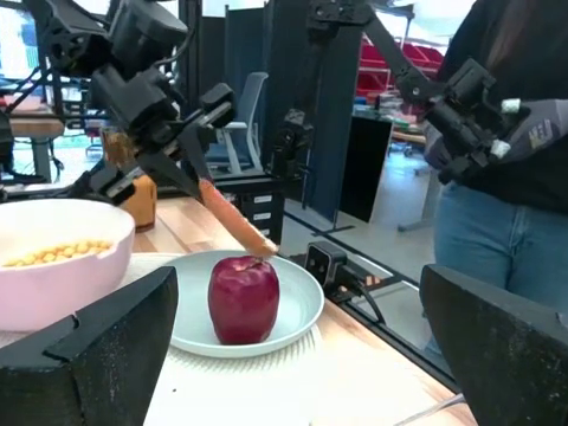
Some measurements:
- Toward the apple: must the bowl seen at 7,299 shift left or right in the frame?
a: right
b: left
- a
- Does the apple span less than 30 mm in width?
a: Yes
b: No
- b
